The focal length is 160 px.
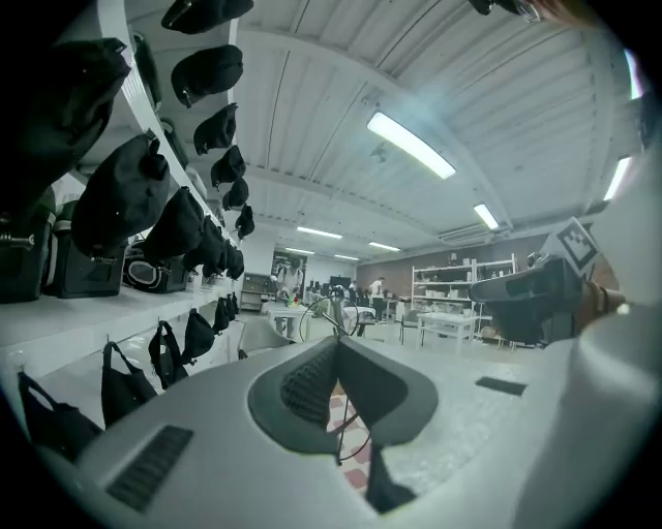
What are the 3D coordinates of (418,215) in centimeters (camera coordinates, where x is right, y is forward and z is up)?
(193.2, 322.4, 104.5)

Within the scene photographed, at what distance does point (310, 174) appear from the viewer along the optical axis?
2330mm

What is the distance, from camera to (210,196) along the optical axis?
83.4 centimetres

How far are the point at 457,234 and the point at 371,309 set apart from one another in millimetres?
3087

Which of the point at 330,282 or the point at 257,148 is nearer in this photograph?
the point at 257,148

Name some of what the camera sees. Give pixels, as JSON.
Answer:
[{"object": "glasses", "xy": [340, 447]}]

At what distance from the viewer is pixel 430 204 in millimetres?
2711

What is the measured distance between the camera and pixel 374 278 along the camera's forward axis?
537.8 centimetres

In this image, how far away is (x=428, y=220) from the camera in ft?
11.098

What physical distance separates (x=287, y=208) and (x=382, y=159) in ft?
8.731

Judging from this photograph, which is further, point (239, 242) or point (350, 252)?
point (350, 252)

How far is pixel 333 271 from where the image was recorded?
5.186 metres

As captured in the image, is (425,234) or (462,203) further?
(425,234)

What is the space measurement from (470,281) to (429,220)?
73.94 inches

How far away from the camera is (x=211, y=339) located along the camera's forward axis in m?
0.540

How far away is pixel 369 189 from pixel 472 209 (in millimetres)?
2221

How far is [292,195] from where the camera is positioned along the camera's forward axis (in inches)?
117.37

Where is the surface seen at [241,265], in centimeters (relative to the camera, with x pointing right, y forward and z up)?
(-80.9, 125.6, -3.4)
